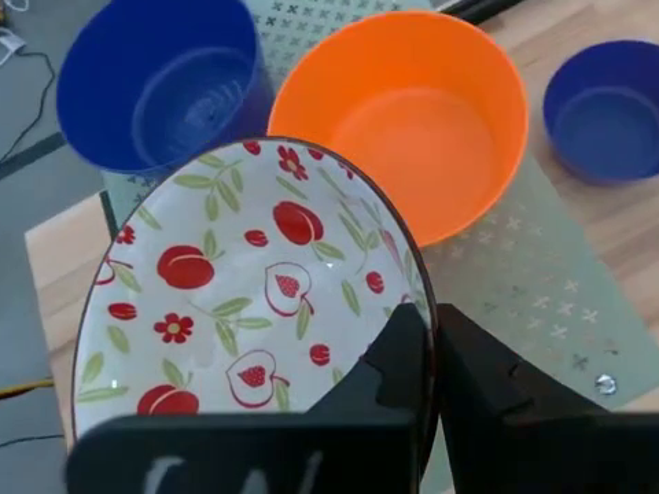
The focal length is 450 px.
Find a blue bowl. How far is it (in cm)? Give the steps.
Position in the image: (628, 104)
Endpoints: (610, 43), (644, 177)
Span in the image = √((644 − 610)² + (177 − 43)²) = 138 px
Actual span ≈ 11.3 cm
Depth = focal length × actual span / span in the image = 450 × 11.3 / 138 = 36.8 cm
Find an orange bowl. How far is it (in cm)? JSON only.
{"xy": [402, 93], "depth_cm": 24.9}
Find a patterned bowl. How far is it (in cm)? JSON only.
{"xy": [262, 266], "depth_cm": 14.3}
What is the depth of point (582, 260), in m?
0.218
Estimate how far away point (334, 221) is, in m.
0.131
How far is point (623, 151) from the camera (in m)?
0.378
